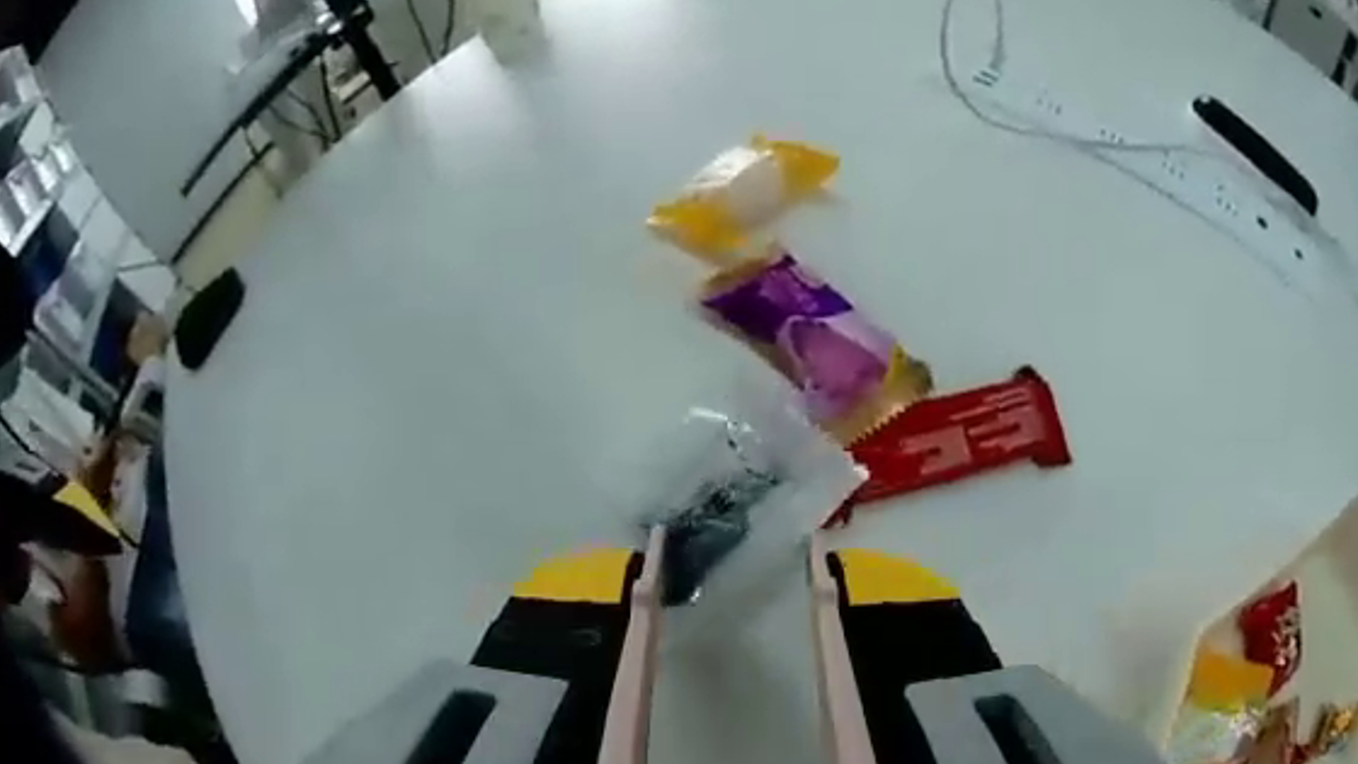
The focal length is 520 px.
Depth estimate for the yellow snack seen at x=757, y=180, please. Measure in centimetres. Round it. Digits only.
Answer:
21
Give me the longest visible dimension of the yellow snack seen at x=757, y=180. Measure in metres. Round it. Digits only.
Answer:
0.07
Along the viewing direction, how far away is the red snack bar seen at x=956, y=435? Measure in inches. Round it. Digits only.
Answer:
6
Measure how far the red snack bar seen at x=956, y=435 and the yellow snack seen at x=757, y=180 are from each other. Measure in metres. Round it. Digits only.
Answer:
0.12
